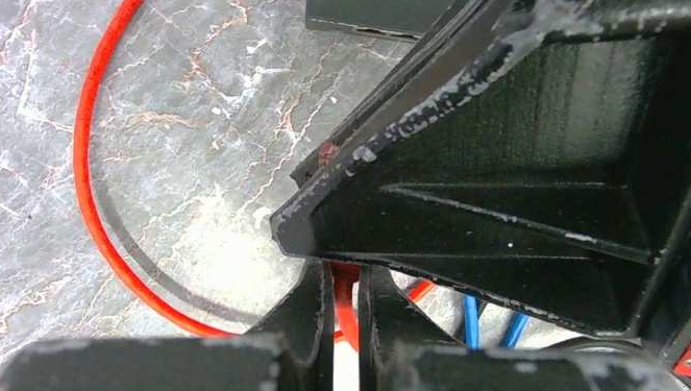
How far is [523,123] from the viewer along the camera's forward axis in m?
0.076

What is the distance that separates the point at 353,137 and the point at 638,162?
0.166ft

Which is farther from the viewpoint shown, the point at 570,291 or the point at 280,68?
the point at 280,68

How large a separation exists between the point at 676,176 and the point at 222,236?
7.43 inches

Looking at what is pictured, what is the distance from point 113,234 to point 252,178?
0.070m

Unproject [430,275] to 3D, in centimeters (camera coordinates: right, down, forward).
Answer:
(1.9, 1.8, 10.2)

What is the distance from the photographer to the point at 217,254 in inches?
8.61

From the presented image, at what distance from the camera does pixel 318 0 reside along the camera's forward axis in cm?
17.8

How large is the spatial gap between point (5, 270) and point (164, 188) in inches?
3.29

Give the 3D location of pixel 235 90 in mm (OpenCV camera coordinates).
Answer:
(-50, -48, 206)

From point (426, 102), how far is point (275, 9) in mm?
153

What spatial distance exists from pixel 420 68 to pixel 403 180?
23 millimetres

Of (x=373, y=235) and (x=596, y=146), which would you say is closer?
(x=596, y=146)

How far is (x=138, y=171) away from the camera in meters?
0.209

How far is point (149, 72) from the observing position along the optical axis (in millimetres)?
201

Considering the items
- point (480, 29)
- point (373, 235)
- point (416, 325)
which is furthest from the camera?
point (373, 235)

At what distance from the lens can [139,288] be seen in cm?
20.5

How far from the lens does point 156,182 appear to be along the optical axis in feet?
0.690

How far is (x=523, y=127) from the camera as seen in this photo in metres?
0.077

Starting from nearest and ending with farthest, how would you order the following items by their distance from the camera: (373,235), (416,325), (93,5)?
(416,325) → (373,235) → (93,5)

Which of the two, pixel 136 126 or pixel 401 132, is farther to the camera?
pixel 136 126

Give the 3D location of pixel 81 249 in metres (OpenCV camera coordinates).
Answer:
(-0.124, 0.025, 0.213)

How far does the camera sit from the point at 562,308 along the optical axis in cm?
8.9
